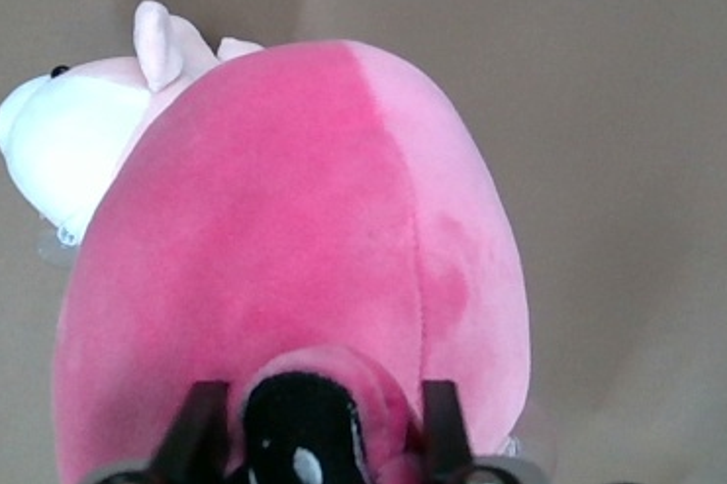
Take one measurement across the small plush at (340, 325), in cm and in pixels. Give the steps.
Real size ~ 11.9 cm
Opposite edges: (59, 325), (526, 325)
Size in pixels = 526 - 59 = 467 px
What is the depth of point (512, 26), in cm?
52.7
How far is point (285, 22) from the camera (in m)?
0.518
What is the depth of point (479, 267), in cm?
18.5
